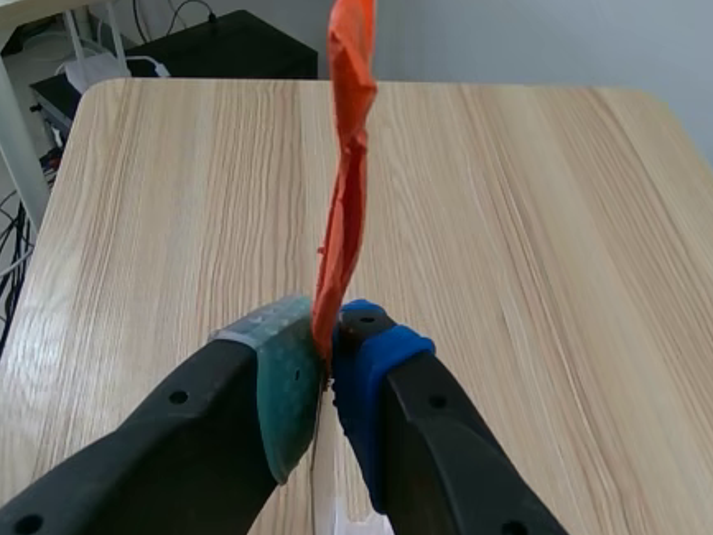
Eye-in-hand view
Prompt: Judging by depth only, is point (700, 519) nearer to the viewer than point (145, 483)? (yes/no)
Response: no

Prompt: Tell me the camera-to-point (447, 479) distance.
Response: 7.1 cm

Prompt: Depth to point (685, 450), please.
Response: 40.3 cm

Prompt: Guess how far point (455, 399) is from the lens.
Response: 8.8 cm

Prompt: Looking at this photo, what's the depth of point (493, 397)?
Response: 42.6 cm

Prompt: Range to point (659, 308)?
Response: 48.8 cm

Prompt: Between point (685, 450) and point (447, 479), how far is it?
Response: 40.2 cm

